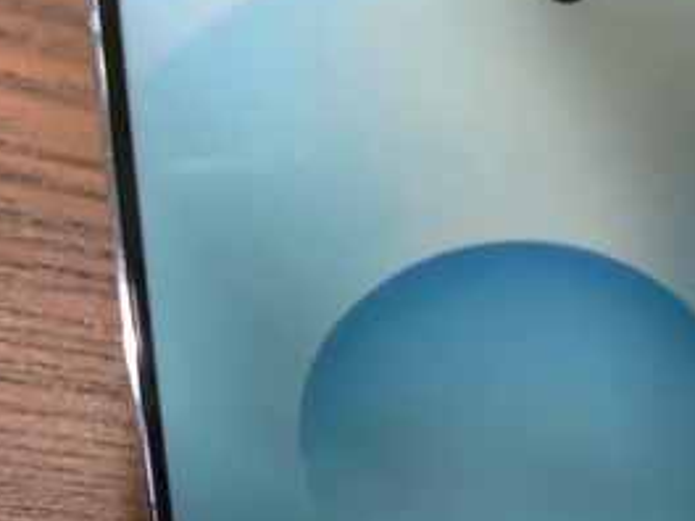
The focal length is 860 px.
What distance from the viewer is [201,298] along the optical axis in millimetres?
77

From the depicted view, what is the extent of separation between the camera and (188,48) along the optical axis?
70 millimetres

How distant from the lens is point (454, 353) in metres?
0.074

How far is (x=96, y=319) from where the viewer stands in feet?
0.288

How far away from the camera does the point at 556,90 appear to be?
0.216ft

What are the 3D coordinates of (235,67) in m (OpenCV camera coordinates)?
(-0.008, -0.015, 0.070)

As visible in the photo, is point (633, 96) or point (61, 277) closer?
point (633, 96)

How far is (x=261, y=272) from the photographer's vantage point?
75mm

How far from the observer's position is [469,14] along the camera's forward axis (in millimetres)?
65

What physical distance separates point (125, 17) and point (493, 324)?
0.124ft

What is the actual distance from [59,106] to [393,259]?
3.2 cm

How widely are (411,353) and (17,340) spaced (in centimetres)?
4.0

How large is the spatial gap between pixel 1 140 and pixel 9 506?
0.040 metres

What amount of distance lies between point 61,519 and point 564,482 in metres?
0.055

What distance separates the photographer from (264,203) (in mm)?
73

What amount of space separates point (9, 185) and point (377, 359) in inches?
1.45

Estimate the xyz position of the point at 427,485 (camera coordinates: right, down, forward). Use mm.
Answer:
(8, 21, 79)

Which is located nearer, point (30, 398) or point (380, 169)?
point (380, 169)

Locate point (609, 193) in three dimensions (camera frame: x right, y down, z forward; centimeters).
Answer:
(2.1, -0.6, 6.8)

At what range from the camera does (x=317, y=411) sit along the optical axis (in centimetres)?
7.8
